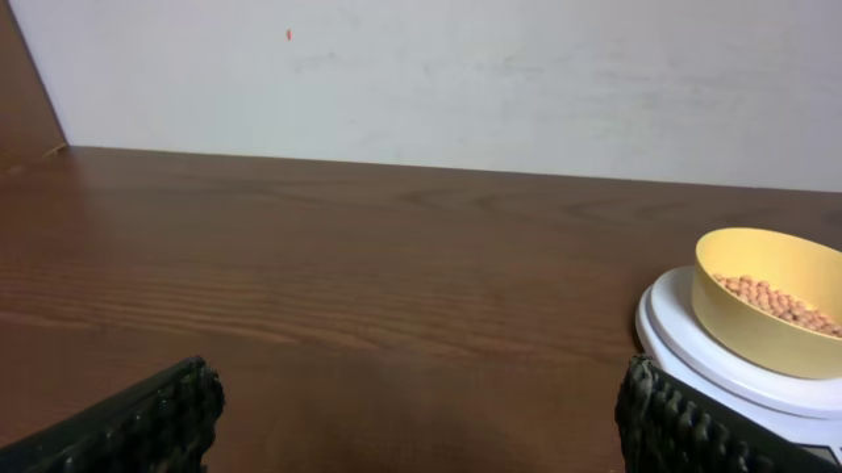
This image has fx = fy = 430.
distance gripper fingertips→the bowl at (776, 256)?
[a] 0.70 m
[b] 0.35 m
[b]
The scale at (793, 405) - up or down from the gripper's centerline in the wrist image?
[a] down
[b] up
[a]
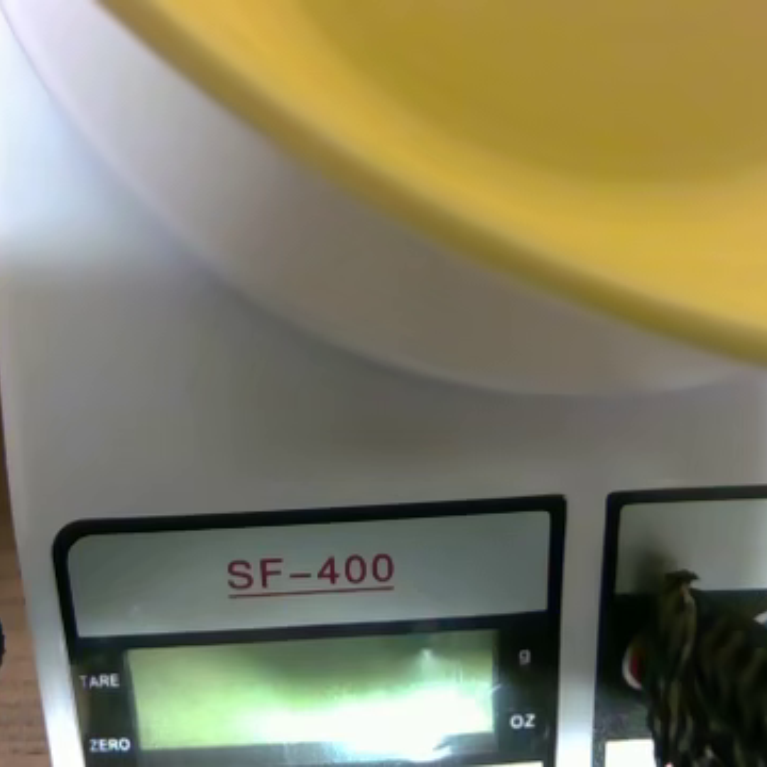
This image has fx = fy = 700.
The scale at (348, 546) - up or down from the gripper's centerline in the wrist image?
[a] down
[b] up
[b]
